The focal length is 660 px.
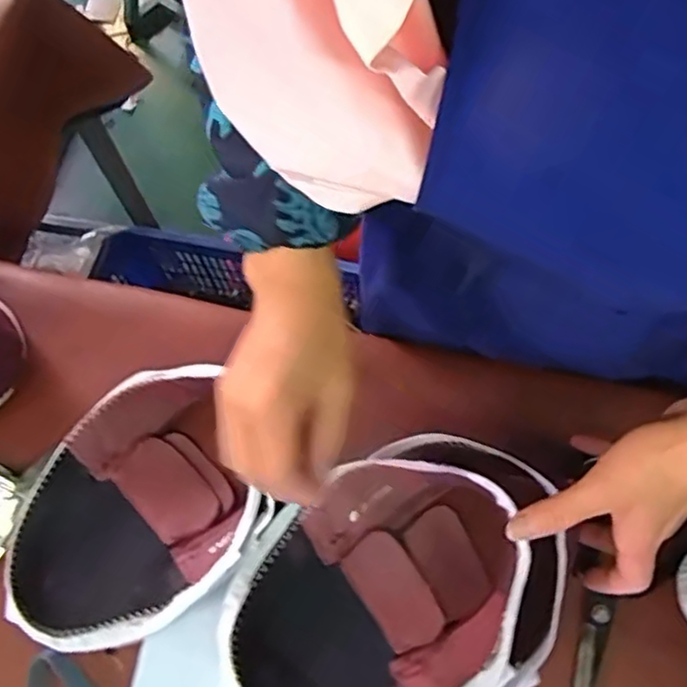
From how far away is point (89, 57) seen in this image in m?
0.898

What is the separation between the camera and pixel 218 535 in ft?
1.652

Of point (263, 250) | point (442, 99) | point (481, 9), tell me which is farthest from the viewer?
point (263, 250)

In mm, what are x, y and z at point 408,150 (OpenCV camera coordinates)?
(24, -72, 244)

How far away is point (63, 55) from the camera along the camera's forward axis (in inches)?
34.05

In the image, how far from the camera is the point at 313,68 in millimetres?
231

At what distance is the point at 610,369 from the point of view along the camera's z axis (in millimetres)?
443

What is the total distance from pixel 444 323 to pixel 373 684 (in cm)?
26.1

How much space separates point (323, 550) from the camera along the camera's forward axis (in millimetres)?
481

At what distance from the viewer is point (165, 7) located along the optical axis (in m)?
1.832

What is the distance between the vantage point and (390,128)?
0.788 ft

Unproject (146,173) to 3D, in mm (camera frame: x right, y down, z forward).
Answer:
(-551, -476, 1845)

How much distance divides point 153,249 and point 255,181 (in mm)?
870

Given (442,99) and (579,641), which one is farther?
(579,641)

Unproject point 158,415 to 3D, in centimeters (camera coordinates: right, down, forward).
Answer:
(-15.4, 6.0, 54.7)

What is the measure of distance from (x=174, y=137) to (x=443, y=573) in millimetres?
1700

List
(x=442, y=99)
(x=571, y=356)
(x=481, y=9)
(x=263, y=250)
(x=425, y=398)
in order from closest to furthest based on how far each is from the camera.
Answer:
(x=481, y=9), (x=442, y=99), (x=263, y=250), (x=571, y=356), (x=425, y=398)

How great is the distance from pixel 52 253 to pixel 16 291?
781mm

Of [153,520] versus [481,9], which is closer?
[481,9]

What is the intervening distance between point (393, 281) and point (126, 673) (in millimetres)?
355

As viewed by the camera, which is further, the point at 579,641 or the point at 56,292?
the point at 56,292

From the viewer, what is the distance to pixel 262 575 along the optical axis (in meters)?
0.469

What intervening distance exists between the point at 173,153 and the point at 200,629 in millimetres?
1635
